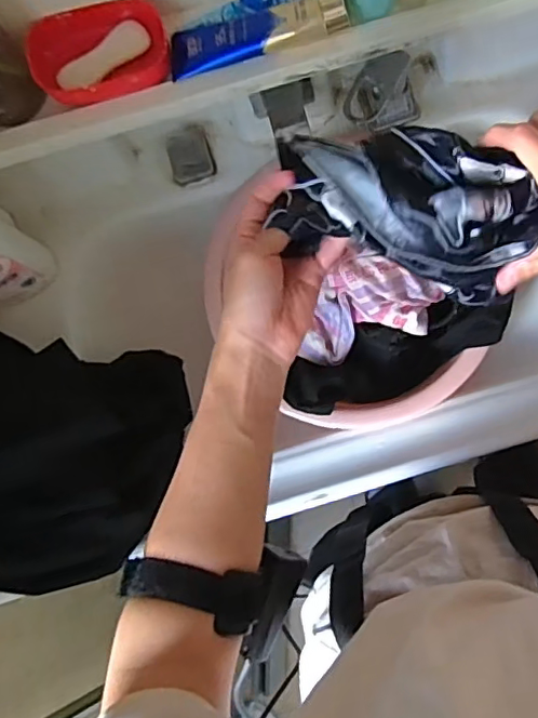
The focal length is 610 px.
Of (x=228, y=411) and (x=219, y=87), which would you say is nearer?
(x=228, y=411)

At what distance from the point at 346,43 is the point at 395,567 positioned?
443 millimetres

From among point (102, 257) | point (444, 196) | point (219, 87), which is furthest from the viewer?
point (102, 257)

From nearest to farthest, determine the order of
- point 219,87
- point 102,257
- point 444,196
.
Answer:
point 444,196 < point 219,87 < point 102,257

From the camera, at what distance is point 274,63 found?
0.53 metres

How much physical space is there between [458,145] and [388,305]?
276 mm

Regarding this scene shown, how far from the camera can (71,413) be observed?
2.047 ft

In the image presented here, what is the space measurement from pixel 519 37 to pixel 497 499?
459 mm

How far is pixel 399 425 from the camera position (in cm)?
62.6

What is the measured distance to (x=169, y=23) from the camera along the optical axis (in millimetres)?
572

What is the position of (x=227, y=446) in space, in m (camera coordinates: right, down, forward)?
(-0.022, 0.054, 0.395)

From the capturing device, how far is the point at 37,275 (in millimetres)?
687

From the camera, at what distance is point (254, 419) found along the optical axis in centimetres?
40.0

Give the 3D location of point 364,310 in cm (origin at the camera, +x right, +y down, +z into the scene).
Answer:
(10.7, -5.3, 63.8)

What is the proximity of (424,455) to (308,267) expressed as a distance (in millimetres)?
291

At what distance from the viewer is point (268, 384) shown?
0.41 meters

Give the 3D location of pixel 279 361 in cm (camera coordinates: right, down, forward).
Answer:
(1.1, 0.1, 41.0)

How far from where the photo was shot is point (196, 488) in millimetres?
387

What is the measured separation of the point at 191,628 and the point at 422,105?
603 millimetres

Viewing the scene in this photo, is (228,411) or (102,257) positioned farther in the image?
(102,257)

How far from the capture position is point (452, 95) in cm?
66.3

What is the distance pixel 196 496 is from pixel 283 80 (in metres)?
0.38
